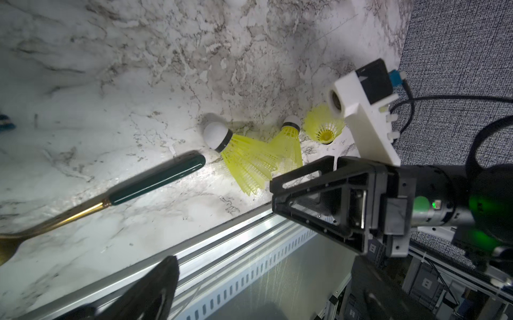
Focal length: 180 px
[INFO] left or right from the gripper to the pinched shuttlecock at x=250, y=158: left
[INFO] measured fingertip distance to the dark handle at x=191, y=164: 118 mm
[INFO] wrist cam up-down from the gripper's centerline to the pinched shuttlecock at x=250, y=158: up 8 mm
